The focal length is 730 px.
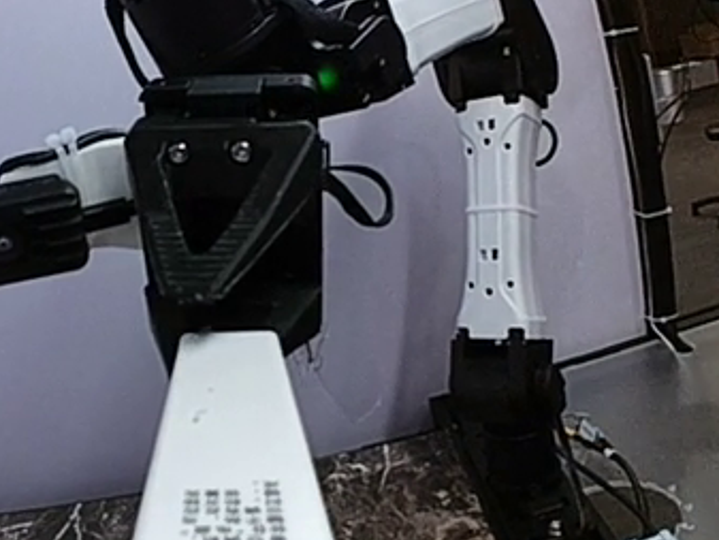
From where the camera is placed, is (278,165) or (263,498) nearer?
(263,498)

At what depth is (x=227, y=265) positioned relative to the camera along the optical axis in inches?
7.83

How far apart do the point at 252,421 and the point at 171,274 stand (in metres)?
0.066

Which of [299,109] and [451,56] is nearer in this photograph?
[299,109]

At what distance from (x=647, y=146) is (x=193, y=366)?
718 millimetres

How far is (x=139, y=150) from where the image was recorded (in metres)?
0.229

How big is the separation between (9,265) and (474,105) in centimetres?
41.7

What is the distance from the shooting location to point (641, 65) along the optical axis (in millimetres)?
751

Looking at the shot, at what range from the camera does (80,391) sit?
0.792 m

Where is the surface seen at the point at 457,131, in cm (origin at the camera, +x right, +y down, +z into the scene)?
(10.7, -14.7, 77.6)

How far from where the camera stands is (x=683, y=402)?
2.264ft

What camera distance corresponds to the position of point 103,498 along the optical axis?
2.455 feet

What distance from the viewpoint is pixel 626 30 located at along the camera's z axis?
74.2cm

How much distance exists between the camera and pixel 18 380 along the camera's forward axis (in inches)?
30.78

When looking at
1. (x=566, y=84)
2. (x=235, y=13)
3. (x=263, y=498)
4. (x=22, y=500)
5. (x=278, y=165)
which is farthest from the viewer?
(x=22, y=500)

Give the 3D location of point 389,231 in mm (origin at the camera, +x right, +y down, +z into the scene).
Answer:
(32, -41, 791)

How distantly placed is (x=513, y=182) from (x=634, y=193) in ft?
0.995

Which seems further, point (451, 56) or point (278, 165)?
point (451, 56)

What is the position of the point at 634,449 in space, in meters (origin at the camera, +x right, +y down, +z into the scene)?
(0.259, 0.163, 0.638)

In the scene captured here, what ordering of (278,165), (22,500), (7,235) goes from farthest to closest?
(22,500), (7,235), (278,165)

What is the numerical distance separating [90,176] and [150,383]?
57.0 centimetres

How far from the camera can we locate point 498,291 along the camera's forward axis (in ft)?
1.861

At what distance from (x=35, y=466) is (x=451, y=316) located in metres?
0.528
